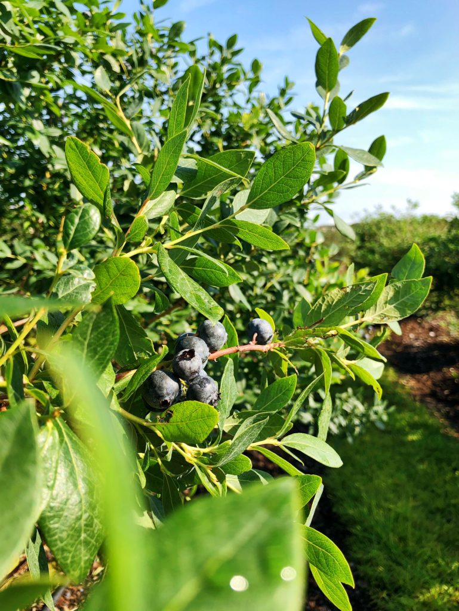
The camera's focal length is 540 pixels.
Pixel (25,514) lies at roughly 10.2 cm from the camera.
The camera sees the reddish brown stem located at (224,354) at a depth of 23.8 cm.
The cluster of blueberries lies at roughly 21.1 cm from the camera.
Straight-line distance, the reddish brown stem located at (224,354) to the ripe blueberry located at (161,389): 4.4 cm.
